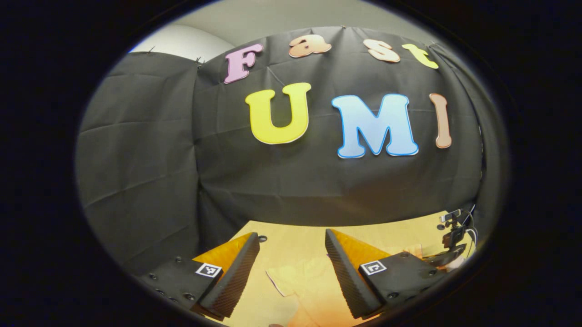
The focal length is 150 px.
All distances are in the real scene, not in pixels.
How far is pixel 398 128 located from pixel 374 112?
0.148 meters

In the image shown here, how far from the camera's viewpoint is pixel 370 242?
47.2cm

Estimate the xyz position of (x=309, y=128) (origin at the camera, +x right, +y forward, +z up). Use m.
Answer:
(0.095, 0.694, 0.215)

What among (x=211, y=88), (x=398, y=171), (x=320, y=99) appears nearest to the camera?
(x=398, y=171)

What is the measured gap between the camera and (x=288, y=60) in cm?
70.5

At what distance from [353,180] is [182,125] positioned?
1.207m

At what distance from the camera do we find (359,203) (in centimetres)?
63.2

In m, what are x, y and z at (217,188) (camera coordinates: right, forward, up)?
(-0.488, 0.875, -0.165)

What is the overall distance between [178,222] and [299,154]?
93.9 centimetres

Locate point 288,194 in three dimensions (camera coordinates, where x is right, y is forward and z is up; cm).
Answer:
(-0.9, 74.3, -16.1)

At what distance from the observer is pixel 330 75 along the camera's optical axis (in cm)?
63.3

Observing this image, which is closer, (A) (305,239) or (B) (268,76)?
(A) (305,239)

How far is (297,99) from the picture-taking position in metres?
0.696

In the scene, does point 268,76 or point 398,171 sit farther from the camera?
point 268,76

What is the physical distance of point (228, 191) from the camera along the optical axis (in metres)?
0.851

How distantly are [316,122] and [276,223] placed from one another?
665 mm

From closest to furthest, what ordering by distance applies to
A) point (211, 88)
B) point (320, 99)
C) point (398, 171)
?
point (398, 171) → point (320, 99) → point (211, 88)

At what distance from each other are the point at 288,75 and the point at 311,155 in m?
0.569

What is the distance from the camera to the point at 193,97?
0.886 m

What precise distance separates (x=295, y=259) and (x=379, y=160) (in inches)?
24.05

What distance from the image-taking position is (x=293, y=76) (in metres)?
0.702

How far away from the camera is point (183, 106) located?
82.5 cm

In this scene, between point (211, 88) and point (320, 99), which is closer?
point (320, 99)
